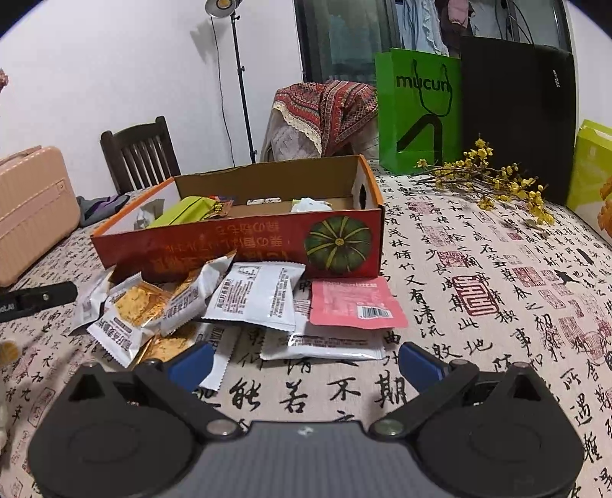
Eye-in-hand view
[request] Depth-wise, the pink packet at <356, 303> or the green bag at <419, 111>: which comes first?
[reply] The pink packet is the nearer one.
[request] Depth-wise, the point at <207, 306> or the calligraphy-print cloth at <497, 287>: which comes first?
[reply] The point at <207, 306> is the nearer one.
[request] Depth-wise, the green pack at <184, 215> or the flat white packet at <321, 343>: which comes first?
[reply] The flat white packet is the nearer one.
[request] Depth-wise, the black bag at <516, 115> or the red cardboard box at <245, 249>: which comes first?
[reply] The red cardboard box is the nearer one.
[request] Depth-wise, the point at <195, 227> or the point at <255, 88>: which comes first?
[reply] The point at <195, 227> is the nearer one.
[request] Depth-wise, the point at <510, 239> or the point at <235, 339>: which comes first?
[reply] The point at <235, 339> is the nearer one.
